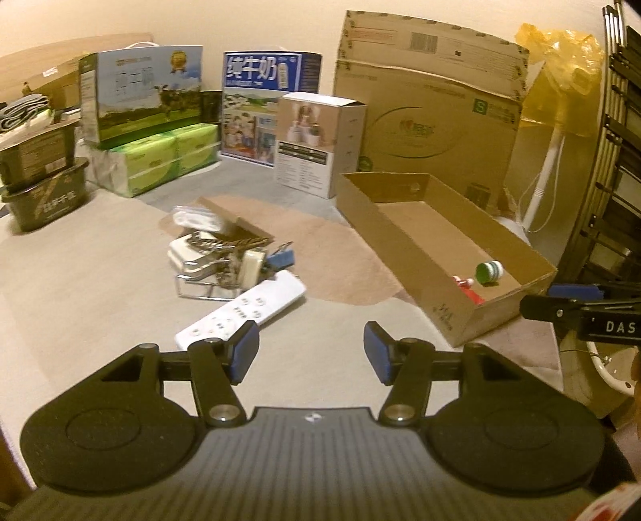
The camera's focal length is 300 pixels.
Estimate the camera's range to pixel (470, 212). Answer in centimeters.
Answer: 48.3 centimeters.
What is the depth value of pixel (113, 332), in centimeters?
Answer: 25.5 centimeters.
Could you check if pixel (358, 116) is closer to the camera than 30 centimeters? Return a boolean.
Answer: False
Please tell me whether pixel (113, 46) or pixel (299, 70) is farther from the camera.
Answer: Pixel (113, 46).
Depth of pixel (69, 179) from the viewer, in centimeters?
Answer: 40.6 centimeters.
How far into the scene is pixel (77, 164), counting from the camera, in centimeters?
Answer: 42.8 centimeters.
